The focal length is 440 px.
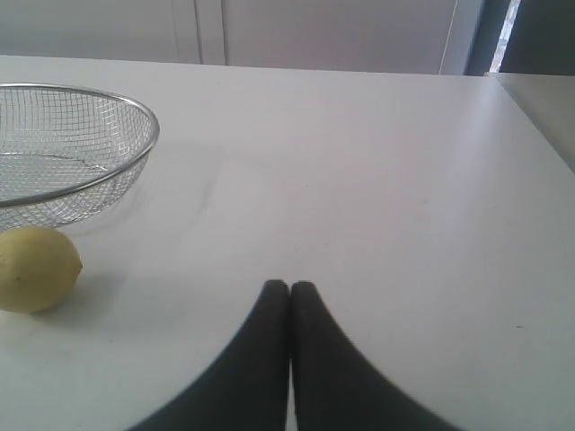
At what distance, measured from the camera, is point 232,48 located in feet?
3.577

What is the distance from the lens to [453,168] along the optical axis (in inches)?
19.06

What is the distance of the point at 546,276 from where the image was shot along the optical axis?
0.355 m

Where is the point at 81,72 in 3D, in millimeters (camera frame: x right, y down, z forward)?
(-314, -190, 684)

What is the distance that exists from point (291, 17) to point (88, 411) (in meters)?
0.963

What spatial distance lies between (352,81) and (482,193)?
0.311 meters

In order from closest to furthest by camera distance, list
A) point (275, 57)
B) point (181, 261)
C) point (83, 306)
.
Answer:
point (83, 306) < point (181, 261) < point (275, 57)

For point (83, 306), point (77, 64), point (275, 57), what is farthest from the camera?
point (275, 57)

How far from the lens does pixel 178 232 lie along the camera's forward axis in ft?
1.270

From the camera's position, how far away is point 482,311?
0.325 metres

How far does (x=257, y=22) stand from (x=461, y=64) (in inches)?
19.89

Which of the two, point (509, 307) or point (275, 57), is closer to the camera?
point (509, 307)

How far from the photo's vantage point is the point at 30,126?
0.477m

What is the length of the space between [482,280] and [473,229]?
6.5 cm

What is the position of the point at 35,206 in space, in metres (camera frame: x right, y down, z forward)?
(-0.184, 0.008, 0.329)

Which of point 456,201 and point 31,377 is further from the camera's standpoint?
point 456,201

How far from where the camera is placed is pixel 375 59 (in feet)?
3.575

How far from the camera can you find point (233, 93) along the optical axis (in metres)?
0.634

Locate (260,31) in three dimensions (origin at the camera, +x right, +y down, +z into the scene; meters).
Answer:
(-0.061, -0.394, 1.065)

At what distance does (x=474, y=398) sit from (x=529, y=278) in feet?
0.417

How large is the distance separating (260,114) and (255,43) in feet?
1.860

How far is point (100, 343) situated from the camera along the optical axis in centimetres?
29.4

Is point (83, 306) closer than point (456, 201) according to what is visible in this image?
Yes
